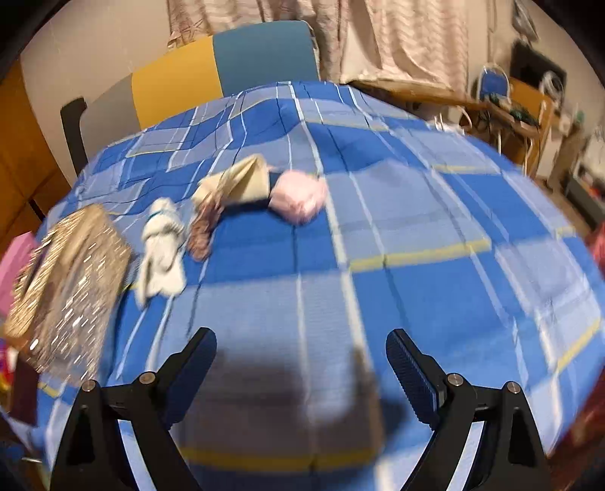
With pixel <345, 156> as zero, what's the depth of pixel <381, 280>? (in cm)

-12.1 centimetres

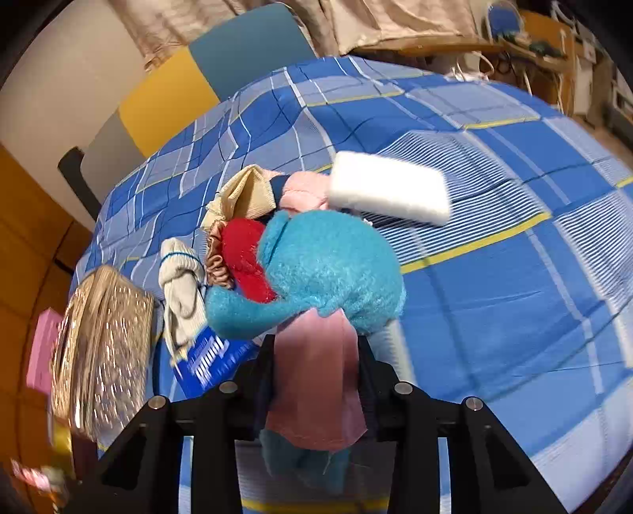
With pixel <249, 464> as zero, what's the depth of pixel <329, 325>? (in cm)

-3.3 centimetres

